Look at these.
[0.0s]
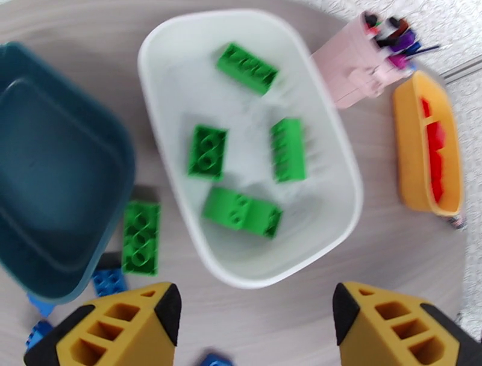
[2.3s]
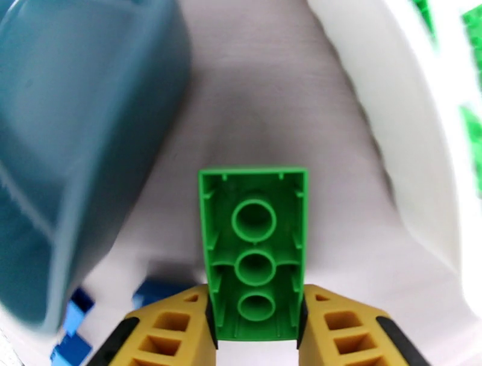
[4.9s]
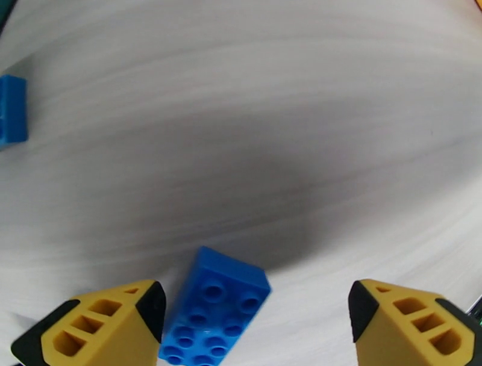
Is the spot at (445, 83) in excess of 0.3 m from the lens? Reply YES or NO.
NO
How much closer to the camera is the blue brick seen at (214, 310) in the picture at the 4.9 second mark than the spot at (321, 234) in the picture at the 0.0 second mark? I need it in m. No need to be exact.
0.14 m
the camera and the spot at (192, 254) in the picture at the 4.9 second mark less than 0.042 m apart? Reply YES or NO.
NO
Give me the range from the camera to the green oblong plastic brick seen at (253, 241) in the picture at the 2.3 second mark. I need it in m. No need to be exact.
0.07 m
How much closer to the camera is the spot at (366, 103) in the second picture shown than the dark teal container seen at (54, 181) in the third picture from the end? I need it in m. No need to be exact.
0.10 m
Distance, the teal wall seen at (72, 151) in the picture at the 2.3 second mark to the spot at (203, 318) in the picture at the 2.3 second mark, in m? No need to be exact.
0.10 m
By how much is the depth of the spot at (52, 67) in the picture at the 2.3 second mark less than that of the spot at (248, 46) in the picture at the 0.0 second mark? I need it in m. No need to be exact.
0.16 m
